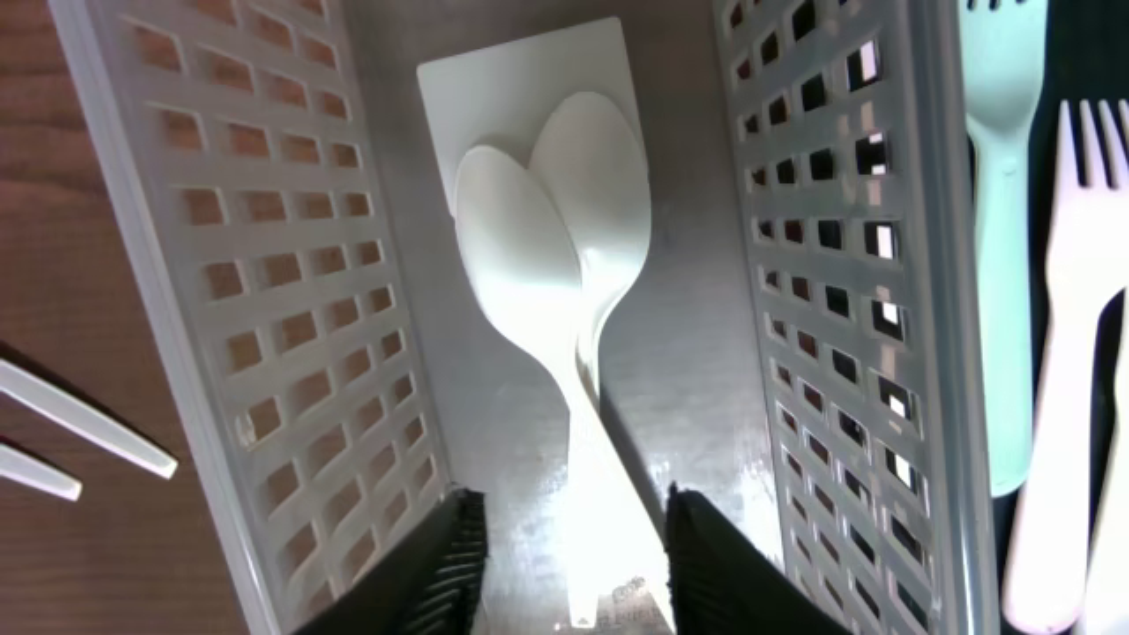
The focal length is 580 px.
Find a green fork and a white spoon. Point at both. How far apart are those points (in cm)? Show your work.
Green fork: at (1006, 99), depth ≈ 14.6 cm
White spoon: at (515, 246), depth ≈ 16.0 cm
Gap across the image ≈ 13.2 cm
Depth gap = 16.0 - 14.6 = 1.4 cm
Total distance = √(gap across the image² + depth gap²) = √(13.2² + 1.4²) = 13.3 cm
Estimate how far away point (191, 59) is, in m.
0.103
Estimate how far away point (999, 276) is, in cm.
15.3
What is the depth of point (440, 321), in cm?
18.0
